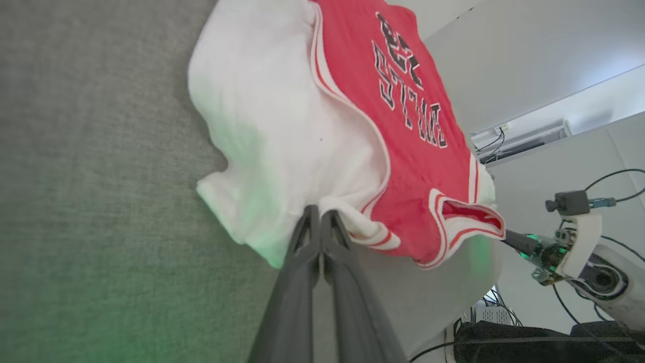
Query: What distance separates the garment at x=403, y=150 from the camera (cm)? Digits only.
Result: 22.3
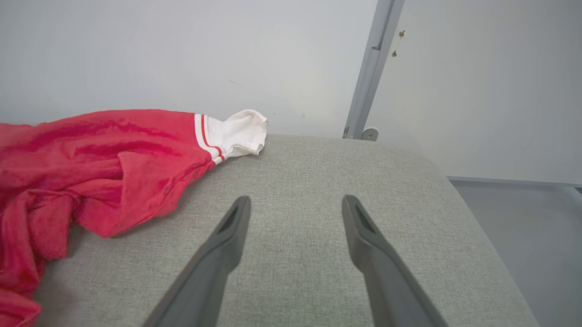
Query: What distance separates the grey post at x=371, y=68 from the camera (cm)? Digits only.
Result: 50.2
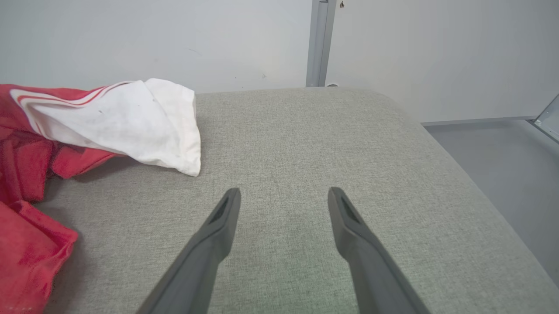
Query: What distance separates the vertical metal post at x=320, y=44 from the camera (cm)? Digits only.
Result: 52.9
